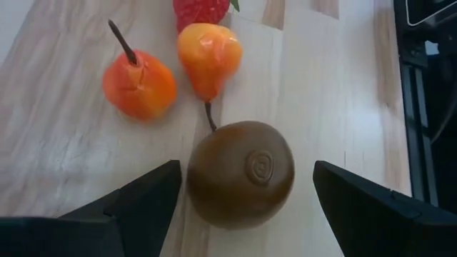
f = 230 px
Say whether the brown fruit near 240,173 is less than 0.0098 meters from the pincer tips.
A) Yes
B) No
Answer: B) No
